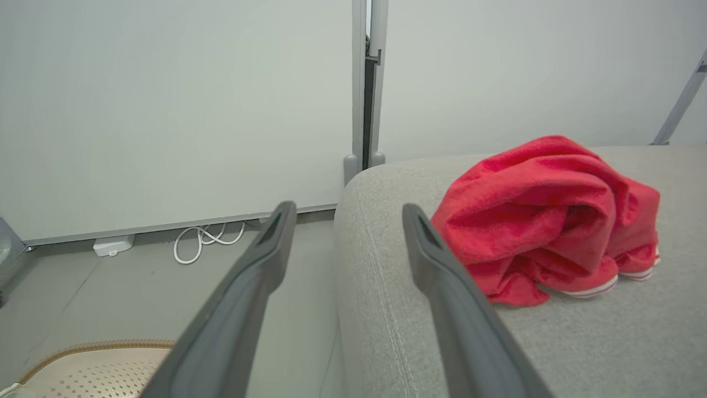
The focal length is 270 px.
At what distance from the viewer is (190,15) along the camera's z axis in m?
0.51

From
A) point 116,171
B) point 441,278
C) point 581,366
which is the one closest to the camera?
point 441,278

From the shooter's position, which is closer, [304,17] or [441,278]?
[441,278]

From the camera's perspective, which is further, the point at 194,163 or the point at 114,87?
the point at 194,163

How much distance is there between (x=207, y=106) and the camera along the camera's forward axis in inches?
23.85

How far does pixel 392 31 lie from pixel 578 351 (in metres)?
0.63

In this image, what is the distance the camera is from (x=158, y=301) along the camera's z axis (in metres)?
0.64

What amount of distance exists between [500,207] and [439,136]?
0.62 m

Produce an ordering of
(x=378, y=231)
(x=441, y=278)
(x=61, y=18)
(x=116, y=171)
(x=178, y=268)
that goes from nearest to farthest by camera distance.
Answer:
(x=441, y=278), (x=378, y=231), (x=61, y=18), (x=116, y=171), (x=178, y=268)

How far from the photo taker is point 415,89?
67.6cm

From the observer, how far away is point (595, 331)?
0.20m

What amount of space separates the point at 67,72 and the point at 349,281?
699mm

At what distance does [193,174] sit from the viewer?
0.69m

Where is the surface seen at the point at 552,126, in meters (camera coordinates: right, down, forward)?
(0.622, -0.220, 0.814)

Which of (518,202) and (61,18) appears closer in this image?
(518,202)

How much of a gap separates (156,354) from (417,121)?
734mm

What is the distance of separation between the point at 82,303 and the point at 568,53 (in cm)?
139.1

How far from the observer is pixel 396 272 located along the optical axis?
11.07 inches

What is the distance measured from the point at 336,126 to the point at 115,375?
0.65m

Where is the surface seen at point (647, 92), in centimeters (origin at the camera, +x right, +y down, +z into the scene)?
(94.7, -33.5, 80.2)

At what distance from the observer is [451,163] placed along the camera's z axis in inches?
17.97

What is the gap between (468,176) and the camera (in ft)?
0.74

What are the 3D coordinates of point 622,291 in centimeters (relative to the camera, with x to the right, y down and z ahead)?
(24.3, 8.4, 22.8)
